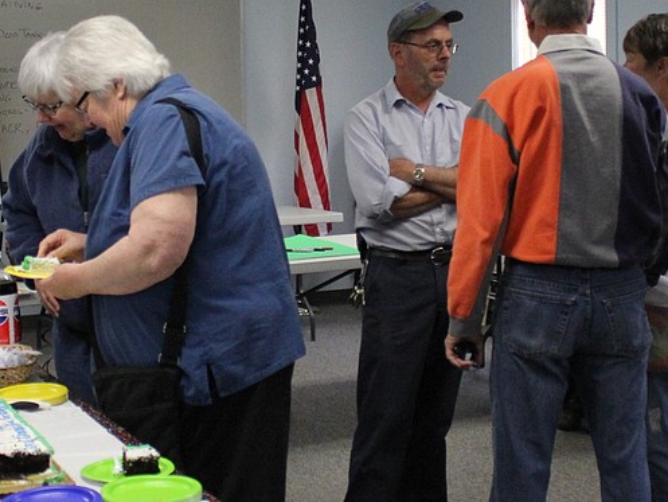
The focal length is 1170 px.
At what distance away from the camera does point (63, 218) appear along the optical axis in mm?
2782

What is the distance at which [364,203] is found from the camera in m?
3.30

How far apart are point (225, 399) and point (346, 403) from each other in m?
3.04

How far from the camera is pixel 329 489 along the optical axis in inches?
164

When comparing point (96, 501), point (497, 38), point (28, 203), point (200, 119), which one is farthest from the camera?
point (497, 38)

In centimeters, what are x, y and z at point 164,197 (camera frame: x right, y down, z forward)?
(-31, -10, 213)

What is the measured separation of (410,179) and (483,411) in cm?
219

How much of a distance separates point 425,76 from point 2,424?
176 centimetres

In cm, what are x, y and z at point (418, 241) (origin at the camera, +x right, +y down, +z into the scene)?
(23, -3, 323)

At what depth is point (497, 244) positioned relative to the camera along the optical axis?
8.38 ft

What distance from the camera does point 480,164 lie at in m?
2.53

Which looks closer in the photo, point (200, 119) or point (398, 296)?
point (200, 119)

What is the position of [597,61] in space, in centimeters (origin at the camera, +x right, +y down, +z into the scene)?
(56, -41, 251)

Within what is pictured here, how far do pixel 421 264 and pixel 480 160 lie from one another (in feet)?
2.40

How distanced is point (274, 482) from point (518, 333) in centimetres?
60

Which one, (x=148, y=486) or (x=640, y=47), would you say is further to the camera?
(x=640, y=47)

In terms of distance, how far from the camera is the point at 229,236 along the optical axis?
2.25 m

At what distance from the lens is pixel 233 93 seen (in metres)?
7.66

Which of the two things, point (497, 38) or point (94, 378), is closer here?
point (94, 378)

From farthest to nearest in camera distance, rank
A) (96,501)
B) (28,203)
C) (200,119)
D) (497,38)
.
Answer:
(497,38) > (28,203) > (200,119) > (96,501)

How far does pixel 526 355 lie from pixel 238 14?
5.48m

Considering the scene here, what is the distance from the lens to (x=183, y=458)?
235 cm

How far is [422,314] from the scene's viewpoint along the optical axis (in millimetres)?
3217
